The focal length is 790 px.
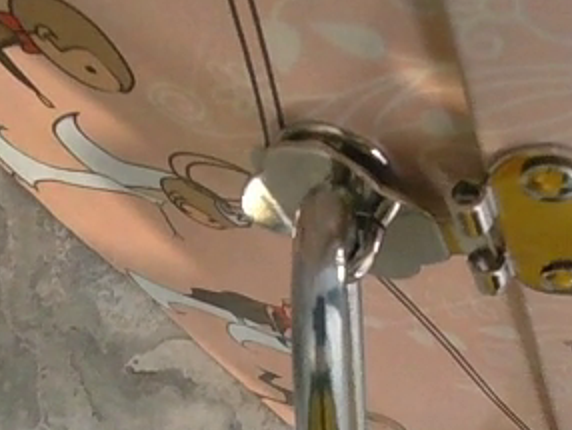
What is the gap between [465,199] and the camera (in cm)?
6.9

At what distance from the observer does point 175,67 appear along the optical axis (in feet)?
0.241

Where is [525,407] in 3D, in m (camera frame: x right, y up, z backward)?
(0.037, -0.029, -0.116)

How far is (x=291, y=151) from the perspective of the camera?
0.072 m

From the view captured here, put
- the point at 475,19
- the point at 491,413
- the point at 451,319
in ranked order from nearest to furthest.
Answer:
the point at 475,19 < the point at 451,319 < the point at 491,413

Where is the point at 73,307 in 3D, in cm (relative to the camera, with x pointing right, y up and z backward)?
(-3.3, -1.5, -12.5)

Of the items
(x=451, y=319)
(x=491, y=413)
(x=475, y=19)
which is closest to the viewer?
(x=475, y=19)

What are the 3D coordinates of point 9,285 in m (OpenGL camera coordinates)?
(-0.039, -0.010, -0.114)

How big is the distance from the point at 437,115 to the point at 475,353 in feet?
0.164

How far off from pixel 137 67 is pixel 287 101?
1.5cm

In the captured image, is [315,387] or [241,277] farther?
[241,277]

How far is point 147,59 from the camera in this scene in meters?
0.074

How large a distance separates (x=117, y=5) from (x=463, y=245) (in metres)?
0.038

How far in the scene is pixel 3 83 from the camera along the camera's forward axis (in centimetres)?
8.9

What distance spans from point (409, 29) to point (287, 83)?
0.014m

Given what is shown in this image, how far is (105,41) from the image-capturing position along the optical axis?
75 mm

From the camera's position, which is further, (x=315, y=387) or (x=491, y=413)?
(x=491, y=413)

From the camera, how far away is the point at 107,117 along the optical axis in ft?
0.283

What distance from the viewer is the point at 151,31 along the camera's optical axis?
0.232ft

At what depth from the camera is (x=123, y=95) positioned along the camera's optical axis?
8.1 centimetres

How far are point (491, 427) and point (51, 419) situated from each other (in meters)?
0.073

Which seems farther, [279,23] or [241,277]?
[241,277]

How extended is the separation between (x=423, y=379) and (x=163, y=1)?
0.077 meters
